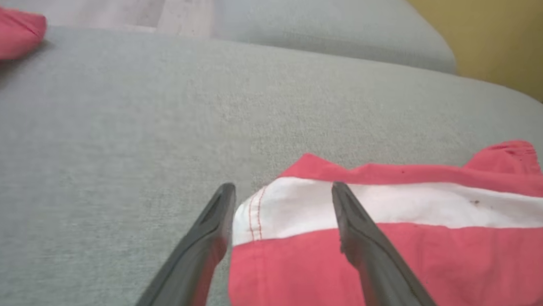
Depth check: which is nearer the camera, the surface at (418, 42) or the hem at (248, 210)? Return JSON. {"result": "hem at (248, 210)"}
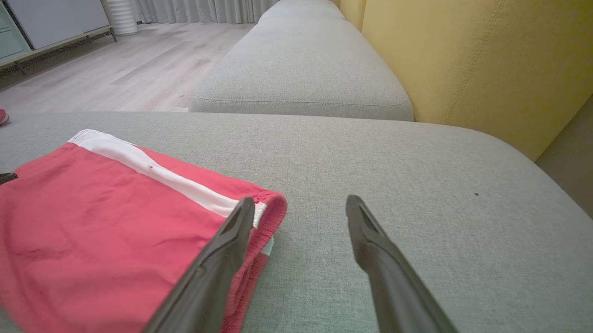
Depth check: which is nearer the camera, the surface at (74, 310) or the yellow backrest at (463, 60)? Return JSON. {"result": "surface at (74, 310)"}
